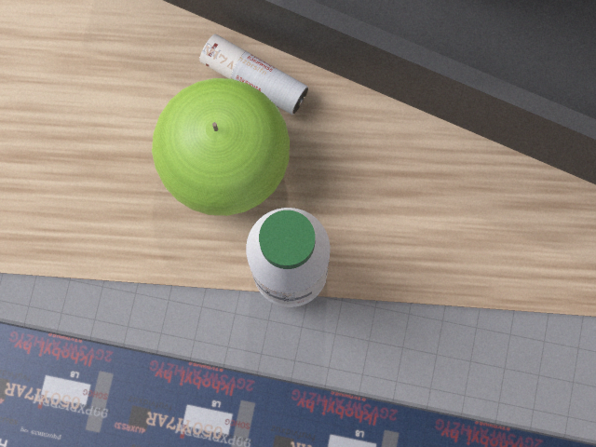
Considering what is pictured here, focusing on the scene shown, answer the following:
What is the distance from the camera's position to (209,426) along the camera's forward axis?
1.266m

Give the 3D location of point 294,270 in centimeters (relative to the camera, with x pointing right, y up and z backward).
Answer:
(-0.2, -2.6, -58.6)

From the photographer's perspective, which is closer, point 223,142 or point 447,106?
point 223,142

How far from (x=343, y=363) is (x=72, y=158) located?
21.8 centimetres

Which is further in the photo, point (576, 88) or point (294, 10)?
point (576, 88)

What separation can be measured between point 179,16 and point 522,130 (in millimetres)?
237

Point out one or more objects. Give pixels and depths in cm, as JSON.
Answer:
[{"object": "battery", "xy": [253, 73], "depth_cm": 68.4}]

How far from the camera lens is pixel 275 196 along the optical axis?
0.689 metres

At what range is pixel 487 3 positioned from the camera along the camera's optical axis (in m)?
0.711

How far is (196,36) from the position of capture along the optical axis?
711 mm

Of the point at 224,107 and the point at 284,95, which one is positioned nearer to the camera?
the point at 224,107

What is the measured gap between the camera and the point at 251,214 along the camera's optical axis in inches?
27.05

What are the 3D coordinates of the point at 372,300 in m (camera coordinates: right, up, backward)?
(0.047, -0.048, -0.677)

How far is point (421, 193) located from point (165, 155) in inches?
6.62

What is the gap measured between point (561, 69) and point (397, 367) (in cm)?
22.1

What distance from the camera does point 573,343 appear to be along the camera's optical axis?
2.203 feet

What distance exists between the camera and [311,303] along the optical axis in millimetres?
678

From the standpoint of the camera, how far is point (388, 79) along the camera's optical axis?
2.205 ft
